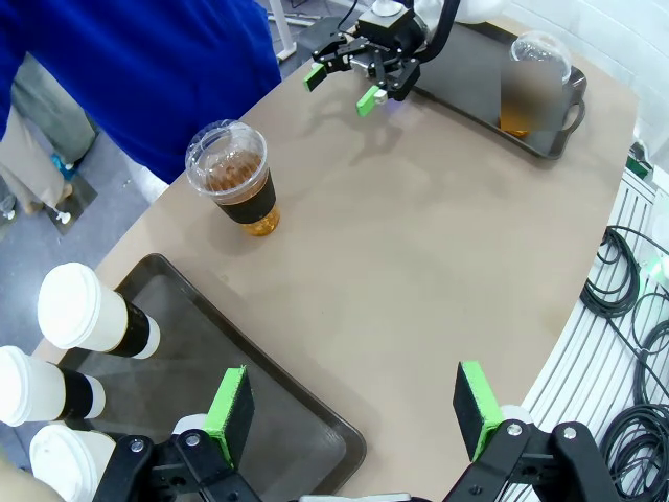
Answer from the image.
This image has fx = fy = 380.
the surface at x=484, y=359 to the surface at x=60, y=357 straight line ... 613 millimeters
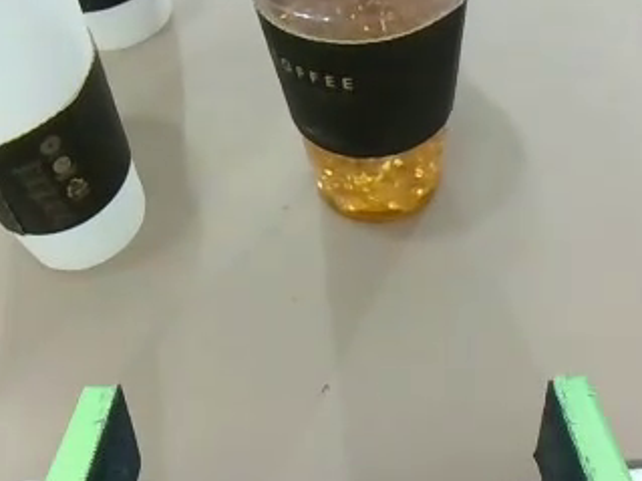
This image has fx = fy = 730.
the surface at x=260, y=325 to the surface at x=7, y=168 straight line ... 116 millimeters
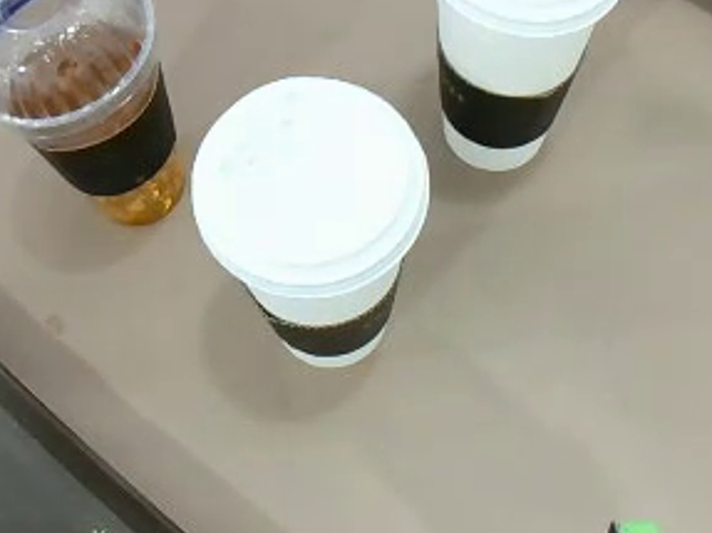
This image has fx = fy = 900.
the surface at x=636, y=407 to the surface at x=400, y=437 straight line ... 128 millimeters
